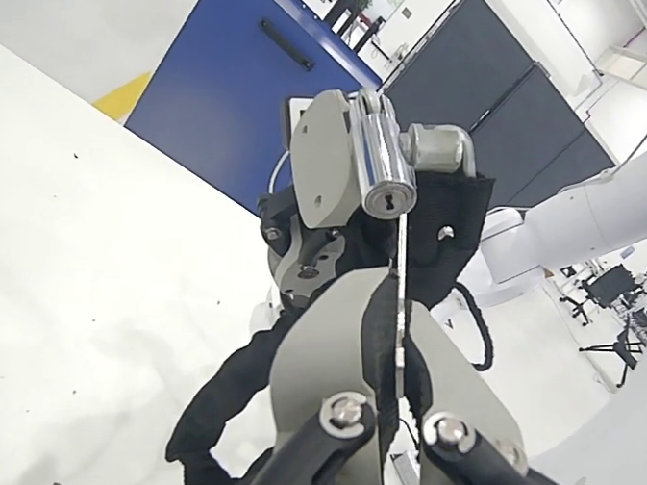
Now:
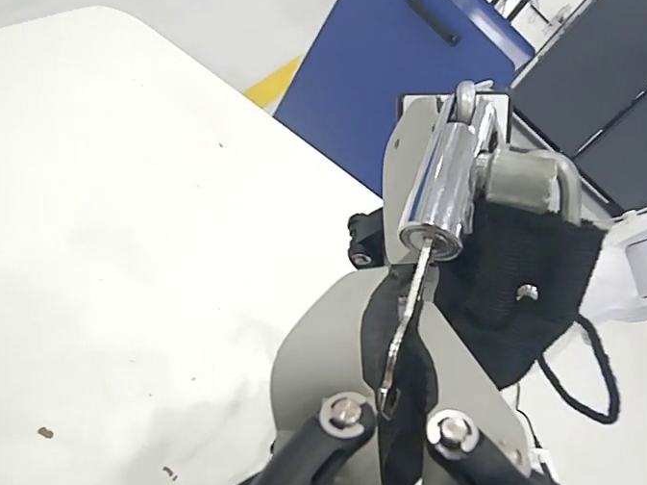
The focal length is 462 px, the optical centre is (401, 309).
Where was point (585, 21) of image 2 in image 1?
[422, 58]
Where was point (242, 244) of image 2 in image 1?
[111, 256]
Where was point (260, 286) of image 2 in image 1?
[135, 296]
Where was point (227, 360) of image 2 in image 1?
[109, 371]
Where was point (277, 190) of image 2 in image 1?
[142, 202]
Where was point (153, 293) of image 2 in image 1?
[16, 307]
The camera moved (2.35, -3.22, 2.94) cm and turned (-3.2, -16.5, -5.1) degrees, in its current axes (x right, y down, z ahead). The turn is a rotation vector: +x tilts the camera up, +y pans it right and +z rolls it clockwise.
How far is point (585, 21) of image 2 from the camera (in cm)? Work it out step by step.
Same point in image 1: (422, 58)
Lens distortion: too large to triangulate
Depth ≈ 347.8 cm
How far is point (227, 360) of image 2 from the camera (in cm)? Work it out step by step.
Same point in image 1: (109, 371)
Lens distortion: too large to triangulate
Depth ≈ 39.8 cm
